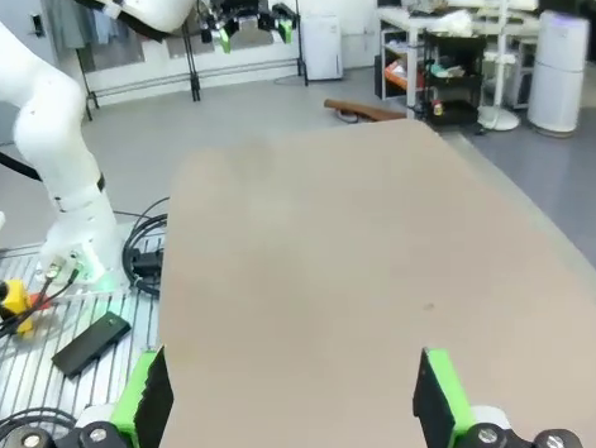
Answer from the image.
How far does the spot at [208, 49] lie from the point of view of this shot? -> 12.8 ft
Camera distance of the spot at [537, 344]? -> 1.7 ft
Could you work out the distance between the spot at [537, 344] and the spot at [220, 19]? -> 2.2 ft
